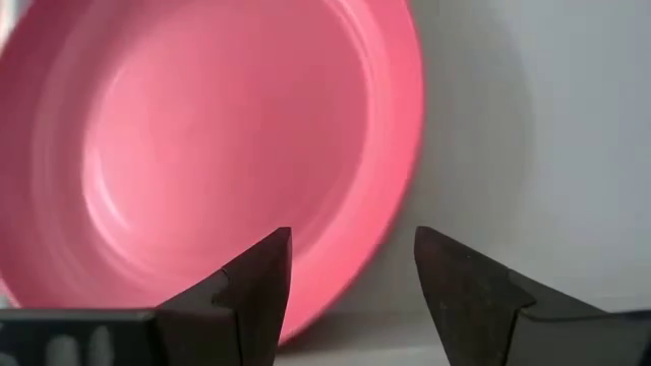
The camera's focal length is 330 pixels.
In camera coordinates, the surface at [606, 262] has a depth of 13 centimetres.
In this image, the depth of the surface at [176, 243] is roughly 17 centimetres.
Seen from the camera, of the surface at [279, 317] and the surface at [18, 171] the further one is the surface at [18, 171].
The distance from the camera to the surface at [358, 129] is 16 centimetres.
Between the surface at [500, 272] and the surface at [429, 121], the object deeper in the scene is the surface at [429, 121].
